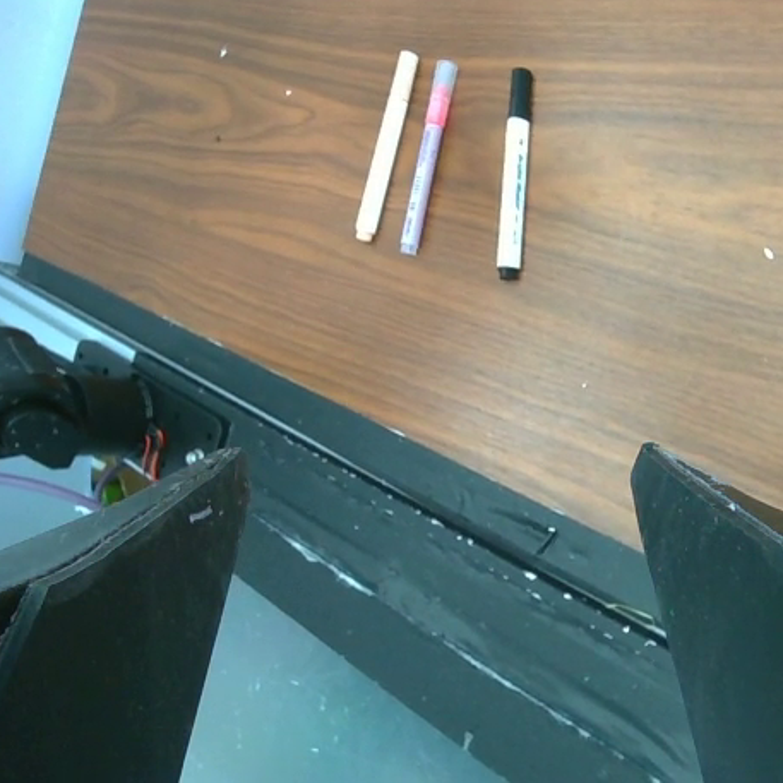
- If the gripper visits the black cap located at x=520, y=79 and then comes home, is the outward part of the trip rightward as seen from the wrist camera?
- Yes.
- Would shifting the black cap located at x=520, y=79 to the left, in the camera's view, reduce its clearance from the white pen located at x=393, y=119?
- Yes.
